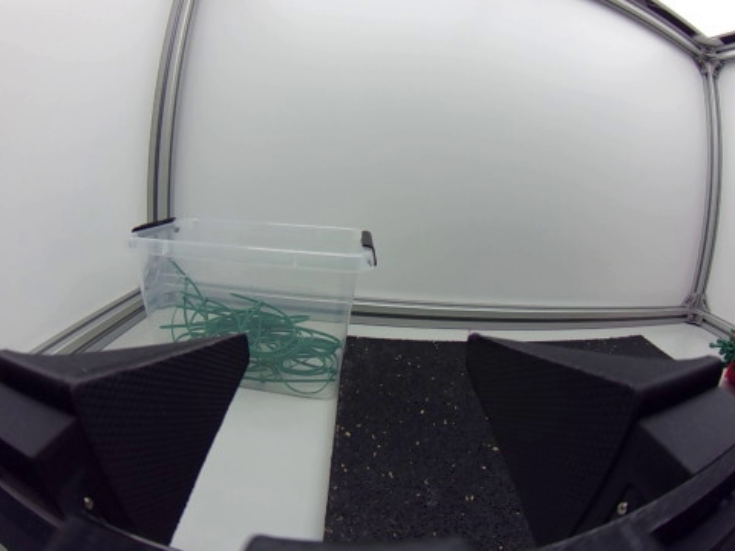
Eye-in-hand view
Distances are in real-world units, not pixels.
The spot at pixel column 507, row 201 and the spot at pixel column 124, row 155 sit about 0.69 m from each other.
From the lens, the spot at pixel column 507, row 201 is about 0.61 m away.
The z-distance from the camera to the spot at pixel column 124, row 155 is 0.45 m.
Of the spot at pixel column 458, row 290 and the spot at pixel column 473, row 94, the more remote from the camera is the spot at pixel column 458, row 290.
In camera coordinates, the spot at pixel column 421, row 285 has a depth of 0.65 m.
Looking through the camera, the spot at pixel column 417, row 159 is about 0.58 m away.
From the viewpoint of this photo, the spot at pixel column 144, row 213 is 0.54 m away.
